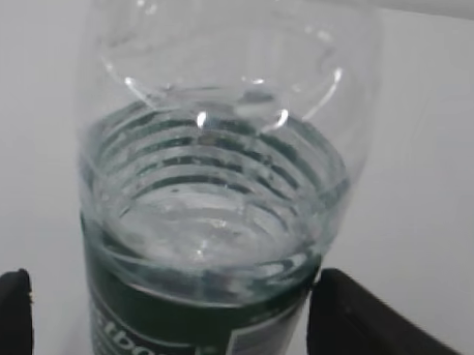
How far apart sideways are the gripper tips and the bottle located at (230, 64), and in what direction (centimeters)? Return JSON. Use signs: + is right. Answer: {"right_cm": 5}
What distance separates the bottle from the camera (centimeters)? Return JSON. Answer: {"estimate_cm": 33}
